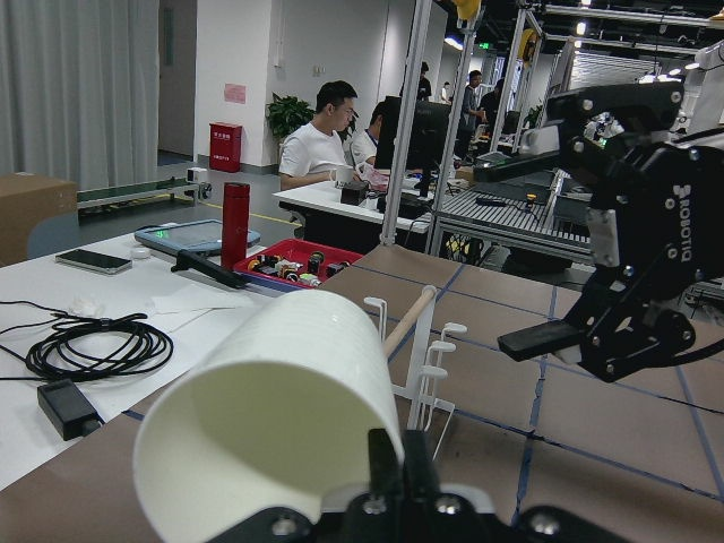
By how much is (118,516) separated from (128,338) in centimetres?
50.1

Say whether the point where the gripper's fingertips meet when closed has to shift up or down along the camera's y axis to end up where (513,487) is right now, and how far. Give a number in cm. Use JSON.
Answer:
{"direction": "down", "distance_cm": 19.5}

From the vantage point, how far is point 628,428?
0.772 metres

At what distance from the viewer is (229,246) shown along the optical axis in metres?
1.308

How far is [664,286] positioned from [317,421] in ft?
0.608

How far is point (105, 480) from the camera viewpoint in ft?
1.783

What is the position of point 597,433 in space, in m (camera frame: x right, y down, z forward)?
(0.332, 0.229, 0.748)

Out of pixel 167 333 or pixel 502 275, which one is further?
pixel 502 275

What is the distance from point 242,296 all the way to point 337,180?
1420 mm

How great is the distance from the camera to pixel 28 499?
19.94 inches

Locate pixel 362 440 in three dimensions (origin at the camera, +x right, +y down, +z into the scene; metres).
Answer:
(-0.001, 0.059, 0.187)

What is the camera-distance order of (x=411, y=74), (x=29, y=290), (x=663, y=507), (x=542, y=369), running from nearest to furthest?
1. (x=663, y=507)
2. (x=542, y=369)
3. (x=29, y=290)
4. (x=411, y=74)

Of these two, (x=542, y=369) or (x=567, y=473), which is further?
(x=542, y=369)

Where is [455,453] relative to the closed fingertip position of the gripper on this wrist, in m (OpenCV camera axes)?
(0.102, 0.169, 0.503)

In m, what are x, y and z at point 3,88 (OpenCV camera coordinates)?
(-2.275, -1.167, 3.289)

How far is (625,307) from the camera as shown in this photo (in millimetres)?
260

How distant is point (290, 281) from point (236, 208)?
0.739 ft

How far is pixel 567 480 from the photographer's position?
2.112ft

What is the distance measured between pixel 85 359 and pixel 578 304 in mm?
842

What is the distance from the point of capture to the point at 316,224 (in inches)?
90.37

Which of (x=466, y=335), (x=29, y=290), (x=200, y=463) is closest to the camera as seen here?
(x=200, y=463)

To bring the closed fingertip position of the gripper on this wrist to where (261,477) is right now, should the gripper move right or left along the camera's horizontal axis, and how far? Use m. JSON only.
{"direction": "left", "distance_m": 0.048}

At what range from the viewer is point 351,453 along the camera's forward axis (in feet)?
0.606

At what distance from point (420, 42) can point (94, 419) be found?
3.496 ft

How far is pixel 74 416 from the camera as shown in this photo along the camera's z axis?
698 millimetres

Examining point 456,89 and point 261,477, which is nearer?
point 261,477

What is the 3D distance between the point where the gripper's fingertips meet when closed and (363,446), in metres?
0.029
